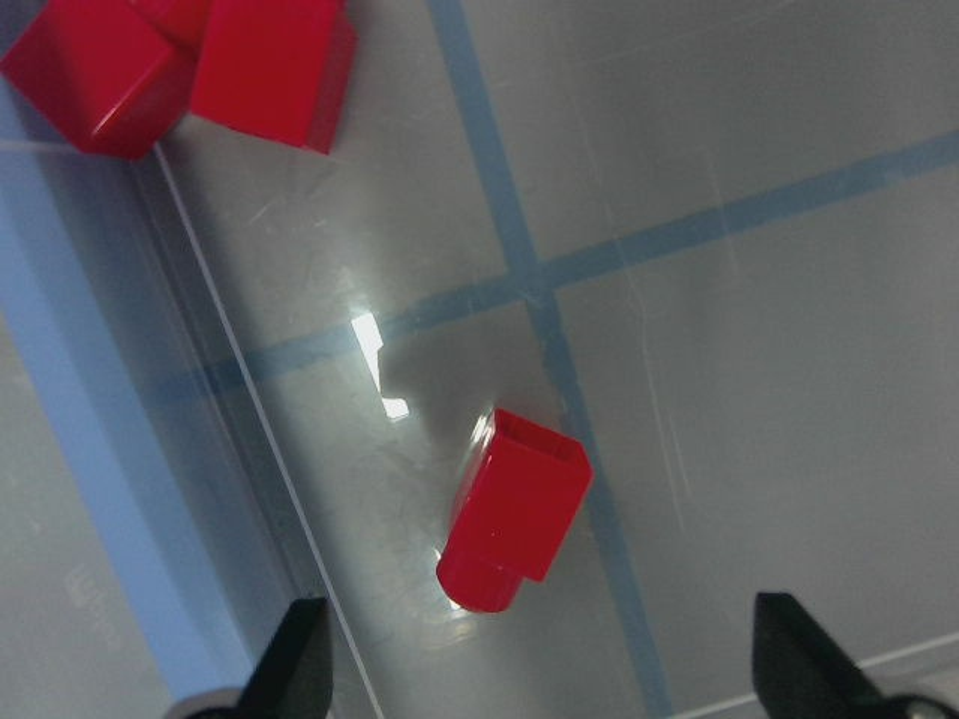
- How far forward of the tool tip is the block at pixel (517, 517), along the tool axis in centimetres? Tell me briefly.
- Approx. 4.4 cm.
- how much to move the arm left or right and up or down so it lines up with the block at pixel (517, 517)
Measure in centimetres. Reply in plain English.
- Needs 0.3 cm to the left and 0.7 cm up to point at the block at pixel (517, 517).
